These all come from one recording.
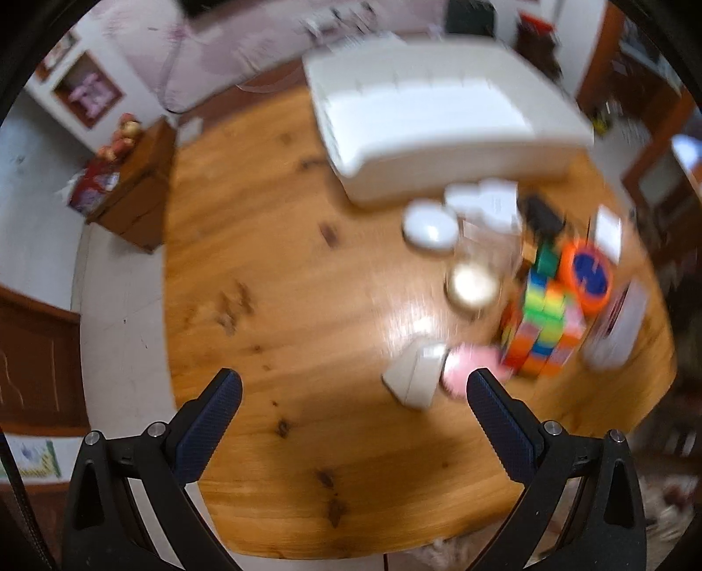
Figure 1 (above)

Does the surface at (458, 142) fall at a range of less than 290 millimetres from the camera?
yes
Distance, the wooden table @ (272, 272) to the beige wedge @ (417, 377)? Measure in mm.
about 166 millimetres
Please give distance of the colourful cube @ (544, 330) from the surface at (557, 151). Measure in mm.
about 239 millimetres
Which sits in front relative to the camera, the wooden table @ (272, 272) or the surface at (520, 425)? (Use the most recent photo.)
the surface at (520, 425)
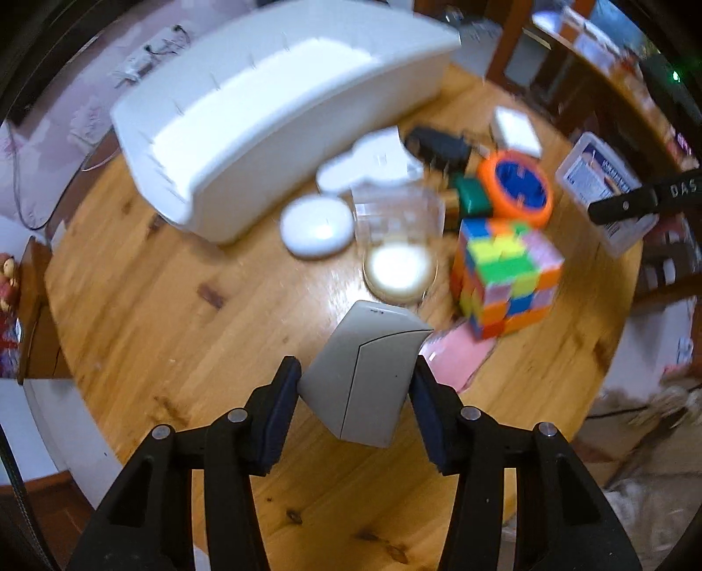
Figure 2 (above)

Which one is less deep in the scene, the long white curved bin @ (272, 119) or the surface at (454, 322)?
the long white curved bin @ (272, 119)
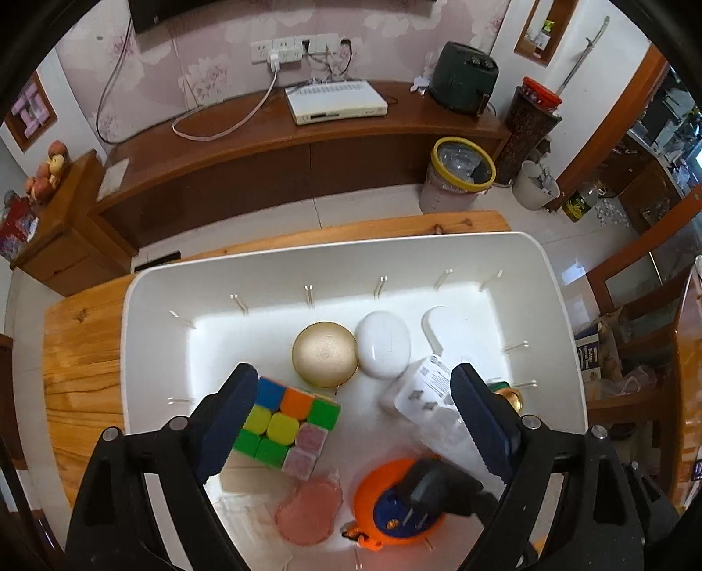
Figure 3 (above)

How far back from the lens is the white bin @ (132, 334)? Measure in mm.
about 129 millimetres
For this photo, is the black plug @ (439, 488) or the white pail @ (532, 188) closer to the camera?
the black plug
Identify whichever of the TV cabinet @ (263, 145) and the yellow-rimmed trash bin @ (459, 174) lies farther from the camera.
the yellow-rimmed trash bin
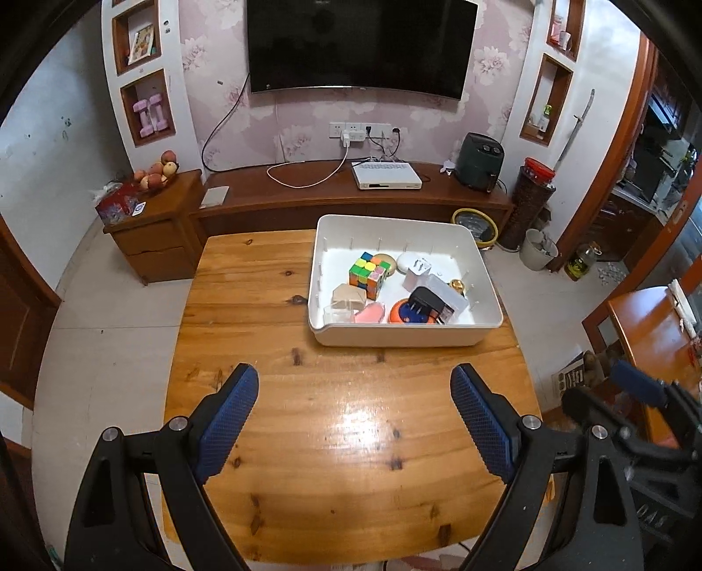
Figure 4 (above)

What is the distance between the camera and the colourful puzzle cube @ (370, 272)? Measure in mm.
about 464 millimetres
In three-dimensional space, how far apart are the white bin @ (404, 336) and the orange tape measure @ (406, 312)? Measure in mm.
about 56 millimetres
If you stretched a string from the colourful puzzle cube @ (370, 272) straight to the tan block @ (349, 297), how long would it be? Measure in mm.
about 55 millimetres
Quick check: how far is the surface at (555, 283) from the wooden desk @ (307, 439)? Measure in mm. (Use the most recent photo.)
about 1850 millimetres
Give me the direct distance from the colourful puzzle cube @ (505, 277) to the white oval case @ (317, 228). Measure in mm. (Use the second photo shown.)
about 124 millimetres
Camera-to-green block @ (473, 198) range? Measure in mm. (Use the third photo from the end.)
about 171 millimetres
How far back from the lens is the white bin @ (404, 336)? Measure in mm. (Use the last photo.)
about 402 millimetres
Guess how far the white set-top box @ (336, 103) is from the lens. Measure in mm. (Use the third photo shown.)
about 737 millimetres
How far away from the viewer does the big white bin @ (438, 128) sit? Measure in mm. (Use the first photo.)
about 276 millimetres
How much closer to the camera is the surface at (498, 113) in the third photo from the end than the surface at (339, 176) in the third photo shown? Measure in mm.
764 millimetres
